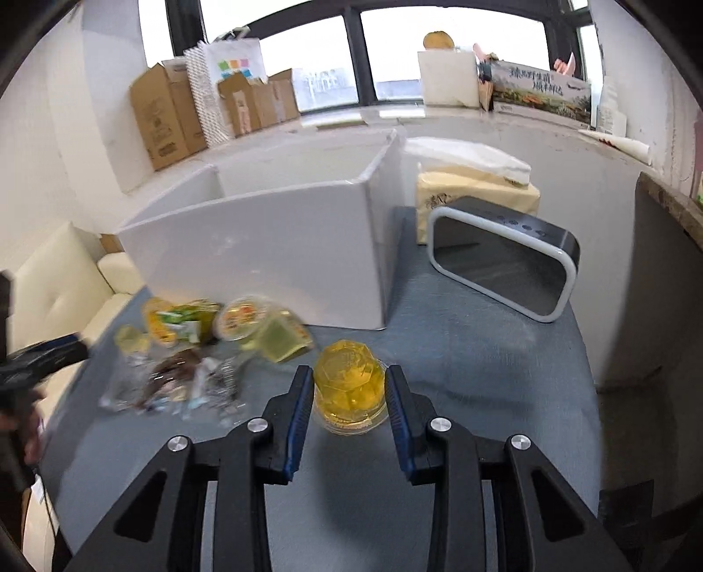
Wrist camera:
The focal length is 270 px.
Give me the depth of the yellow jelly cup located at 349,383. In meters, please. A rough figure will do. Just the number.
0.11

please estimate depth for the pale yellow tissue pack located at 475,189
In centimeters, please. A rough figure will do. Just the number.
22

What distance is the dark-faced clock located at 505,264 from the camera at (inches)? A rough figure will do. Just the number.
7

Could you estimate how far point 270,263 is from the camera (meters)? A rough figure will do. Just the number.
0.19

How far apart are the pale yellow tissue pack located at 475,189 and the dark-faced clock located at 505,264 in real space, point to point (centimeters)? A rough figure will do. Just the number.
9

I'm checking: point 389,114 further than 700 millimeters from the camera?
No.

